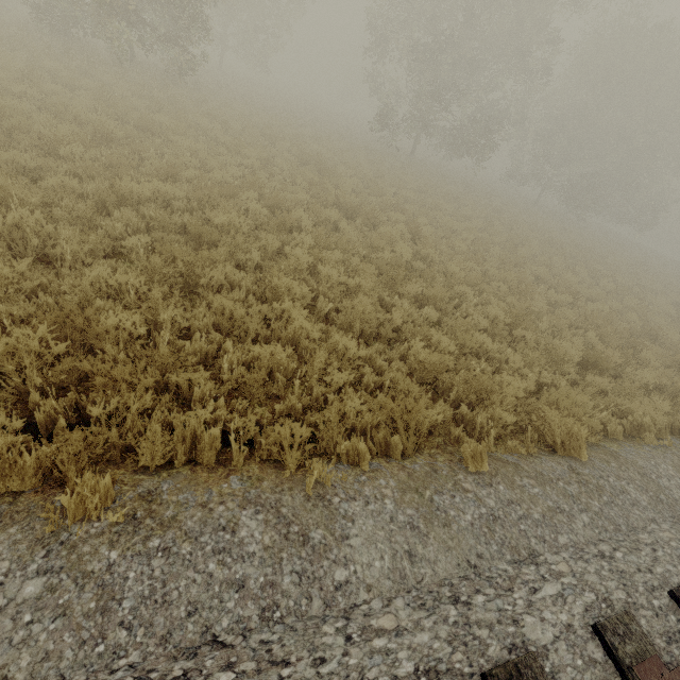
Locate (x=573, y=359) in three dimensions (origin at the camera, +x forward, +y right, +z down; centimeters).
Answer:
(753, 517, 44)

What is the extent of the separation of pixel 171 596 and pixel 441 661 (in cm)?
182

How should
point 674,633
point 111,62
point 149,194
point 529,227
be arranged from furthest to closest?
point 529,227 > point 111,62 > point 149,194 > point 674,633

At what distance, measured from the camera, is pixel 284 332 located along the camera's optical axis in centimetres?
498

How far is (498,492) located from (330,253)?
516 cm

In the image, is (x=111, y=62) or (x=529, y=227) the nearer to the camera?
(x=111, y=62)

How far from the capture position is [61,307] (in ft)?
14.1

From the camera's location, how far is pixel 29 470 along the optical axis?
8.44 feet

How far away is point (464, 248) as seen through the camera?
1184 cm

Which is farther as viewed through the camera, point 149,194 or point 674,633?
point 149,194

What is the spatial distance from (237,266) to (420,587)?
5.90m

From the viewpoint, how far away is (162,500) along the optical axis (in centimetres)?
268

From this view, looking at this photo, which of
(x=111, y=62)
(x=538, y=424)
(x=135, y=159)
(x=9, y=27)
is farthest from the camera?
(x=111, y=62)

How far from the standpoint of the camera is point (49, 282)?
4.52 meters

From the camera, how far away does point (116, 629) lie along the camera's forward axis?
1.98 m

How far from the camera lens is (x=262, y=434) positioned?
12.2ft

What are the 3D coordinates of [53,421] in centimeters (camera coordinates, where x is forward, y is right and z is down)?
(319, -269, 76)

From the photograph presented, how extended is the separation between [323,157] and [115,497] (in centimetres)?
1608

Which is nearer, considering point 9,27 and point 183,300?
point 183,300

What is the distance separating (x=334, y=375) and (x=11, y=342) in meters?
3.24

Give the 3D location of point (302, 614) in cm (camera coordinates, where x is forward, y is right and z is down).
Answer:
(232, -26, 188)

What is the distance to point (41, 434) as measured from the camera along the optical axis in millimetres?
3064
